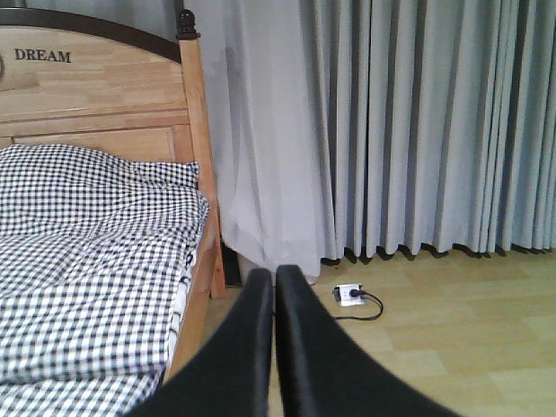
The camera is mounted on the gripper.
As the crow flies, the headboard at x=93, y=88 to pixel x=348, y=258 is 1.32 m.
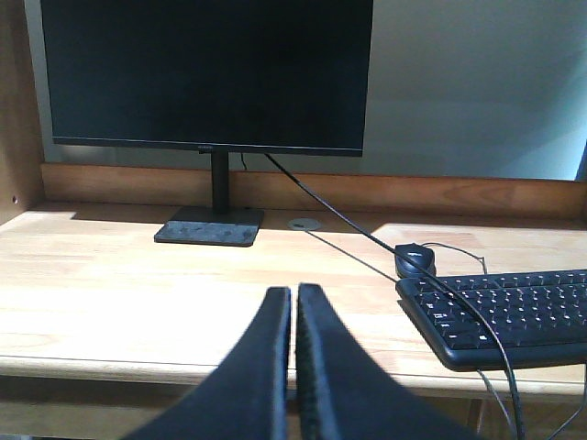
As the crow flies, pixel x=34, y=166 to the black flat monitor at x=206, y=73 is 0.45 m.
